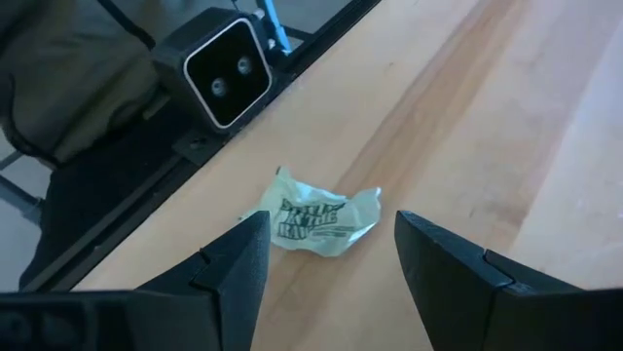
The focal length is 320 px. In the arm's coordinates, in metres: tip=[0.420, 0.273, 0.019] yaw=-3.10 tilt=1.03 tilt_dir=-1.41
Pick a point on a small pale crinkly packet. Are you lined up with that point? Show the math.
Small pale crinkly packet: pixel (321, 220)
Where the gripper would land if lowered straight down: (345, 249)
Offset right in the picture ≈ -0.009 m
Offset up in the picture ≈ 0.013 m
Picture right, in the arm's axes = (cos(yaw), sin(yaw)) = (cos(-3.10), sin(-3.10)) = (-0.999, -0.042)
Picture up, in the arm's axes = (-sin(yaw), cos(yaw)) = (0.042, -0.999)
Move = offset right × picture right + offset up × picture up = -0.009 × (-0.999, -0.042) + 0.013 × (0.042, -0.999) = (0.010, -0.013) m
Goal = tip + move = (0.420, 0.273) + (0.010, -0.013) = (0.430, 0.260) m
Length of the move = √(0.010² + (-0.013)²) = 0.016 m
Lined up (within 0.02 m)? 0.016 < 0.02, so yes
